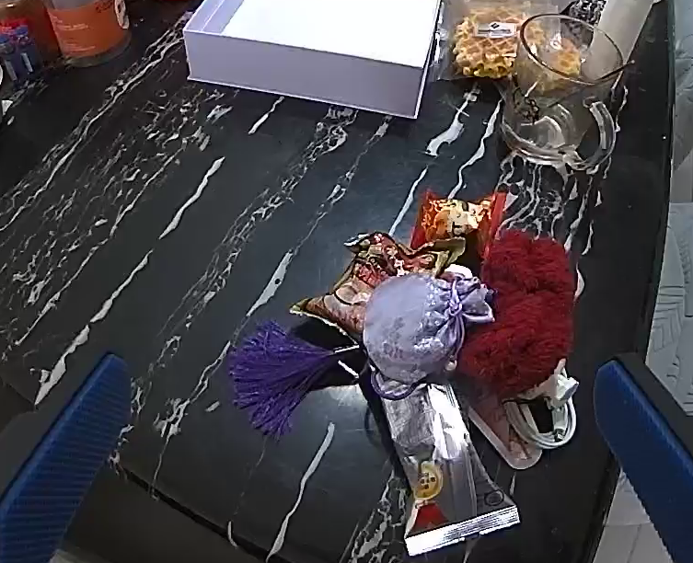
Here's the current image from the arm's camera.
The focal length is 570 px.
<question>I want to know how far the open lilac box near column 314, row 18 is from the camera. Use a full sentence.</question>
<answer>From where the picture was taken, the open lilac box near column 314, row 18 is about 553 millimetres away.</answer>
<question>which one closer to camera, the lavender drawstring sachet near column 415, row 327 or the table near column 139, row 193? Use a full sentence.</question>
<answer>Of the lavender drawstring sachet near column 415, row 327 and the table near column 139, row 193, nearest the camera position is the lavender drawstring sachet.</answer>
<question>Can you measure the open lilac box near column 314, row 18 to the table near column 139, row 193? Use a full sentence.</question>
<answer>From the open lilac box near column 314, row 18 to the table near column 139, row 193 it is 275 millimetres.</answer>
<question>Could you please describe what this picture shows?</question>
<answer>A gripper's blue-padded jaws reach over a dark marble-patterned table holding a pile of small items, including snack packets, a drawstring pouch, a tassel and something red and fluffy, with an open box and a glass mug behind them.</answer>
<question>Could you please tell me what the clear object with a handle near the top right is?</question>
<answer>It is a glass mug.</answer>
<question>Checking: how far is the purple tassel near column 277, row 377 from my camera right now? Use a full sentence.</question>
<answer>The depth at the purple tassel near column 277, row 377 is 361 millimetres.</answer>
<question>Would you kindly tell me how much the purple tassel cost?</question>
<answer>I can't tell from the photo.</answer>
